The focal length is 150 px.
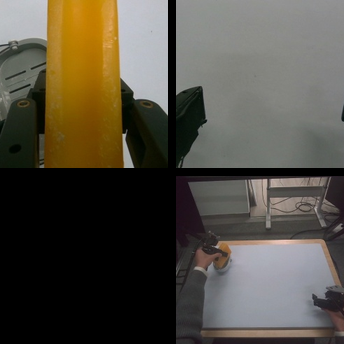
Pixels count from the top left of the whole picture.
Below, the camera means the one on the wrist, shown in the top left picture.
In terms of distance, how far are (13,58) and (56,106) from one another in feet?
0.403

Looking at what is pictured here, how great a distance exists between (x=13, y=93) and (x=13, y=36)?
92mm

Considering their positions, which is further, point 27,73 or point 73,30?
point 27,73

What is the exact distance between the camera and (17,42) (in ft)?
0.505

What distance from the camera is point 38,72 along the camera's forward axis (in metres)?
0.165

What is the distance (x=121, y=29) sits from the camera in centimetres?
25.5

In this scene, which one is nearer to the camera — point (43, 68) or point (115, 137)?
point (115, 137)

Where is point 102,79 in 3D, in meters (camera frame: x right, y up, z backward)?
(0.008, 0.002, -0.073)

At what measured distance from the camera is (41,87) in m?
0.088

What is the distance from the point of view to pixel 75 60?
72mm

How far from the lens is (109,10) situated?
7.8cm

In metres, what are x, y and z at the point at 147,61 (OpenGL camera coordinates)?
(0.103, 0.037, -0.259)

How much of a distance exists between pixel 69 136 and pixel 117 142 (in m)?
0.022

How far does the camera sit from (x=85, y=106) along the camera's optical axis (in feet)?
0.232

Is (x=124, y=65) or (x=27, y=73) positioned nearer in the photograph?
(x=27, y=73)

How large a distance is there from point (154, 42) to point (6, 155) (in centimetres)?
28.0

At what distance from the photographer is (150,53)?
263 mm
